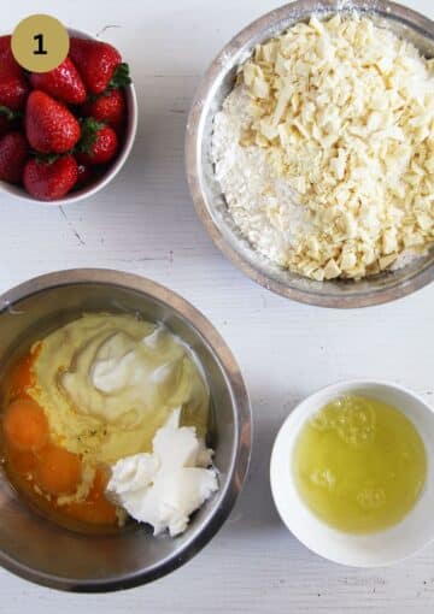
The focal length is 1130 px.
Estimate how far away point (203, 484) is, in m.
0.803
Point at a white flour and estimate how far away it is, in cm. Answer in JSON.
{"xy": [254, 184], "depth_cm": 80.0}
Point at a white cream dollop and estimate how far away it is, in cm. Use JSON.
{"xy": [165, 478], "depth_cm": 80.5}
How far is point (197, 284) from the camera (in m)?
0.854
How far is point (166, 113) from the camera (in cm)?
85.5
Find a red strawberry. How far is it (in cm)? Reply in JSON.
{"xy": [50, 124], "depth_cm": 76.8}
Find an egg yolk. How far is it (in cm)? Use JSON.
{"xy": [94, 505], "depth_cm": 84.0}
